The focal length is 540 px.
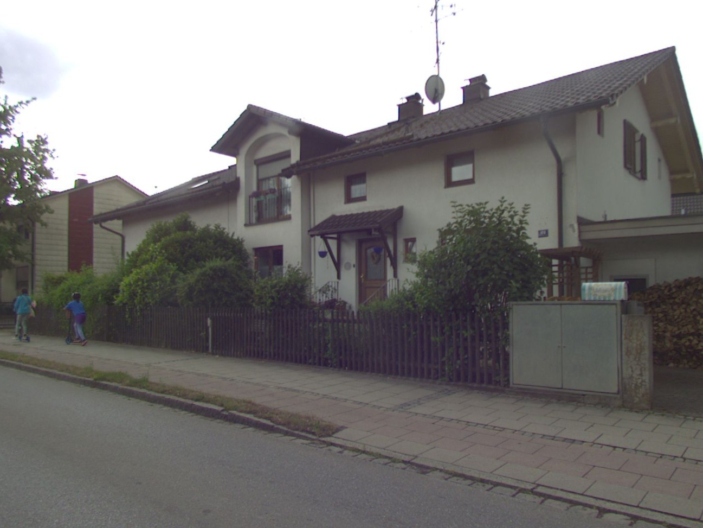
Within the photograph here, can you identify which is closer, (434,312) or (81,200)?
(434,312)

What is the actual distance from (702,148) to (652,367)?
13.9m

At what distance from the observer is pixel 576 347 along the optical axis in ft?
22.6

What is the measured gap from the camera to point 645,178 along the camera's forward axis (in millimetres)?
15572

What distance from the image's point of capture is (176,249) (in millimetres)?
15094

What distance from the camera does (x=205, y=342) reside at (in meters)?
11.8

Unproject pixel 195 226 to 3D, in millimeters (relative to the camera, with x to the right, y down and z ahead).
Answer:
(-4745, -1099, 16279)

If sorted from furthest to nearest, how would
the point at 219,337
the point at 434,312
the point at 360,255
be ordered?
1. the point at 360,255
2. the point at 219,337
3. the point at 434,312

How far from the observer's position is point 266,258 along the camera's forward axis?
57.9 feet

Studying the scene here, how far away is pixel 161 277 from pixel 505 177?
8798 millimetres

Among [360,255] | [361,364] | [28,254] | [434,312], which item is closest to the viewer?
[434,312]

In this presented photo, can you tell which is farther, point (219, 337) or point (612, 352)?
point (219, 337)

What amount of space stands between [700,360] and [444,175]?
6.45 meters

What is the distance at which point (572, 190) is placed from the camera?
11.3 m

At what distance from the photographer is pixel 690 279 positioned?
10812mm

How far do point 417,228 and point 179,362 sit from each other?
6494mm

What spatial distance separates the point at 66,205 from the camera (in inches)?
1245

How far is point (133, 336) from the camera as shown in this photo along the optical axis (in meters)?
13.9

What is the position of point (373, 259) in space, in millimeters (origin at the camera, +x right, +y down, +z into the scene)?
(584, -125, 14683)

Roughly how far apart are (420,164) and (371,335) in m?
5.82

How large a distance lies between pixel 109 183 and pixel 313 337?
92.9ft

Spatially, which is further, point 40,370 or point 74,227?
point 74,227

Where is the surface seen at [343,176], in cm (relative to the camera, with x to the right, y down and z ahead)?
(-22, -238, 1527)
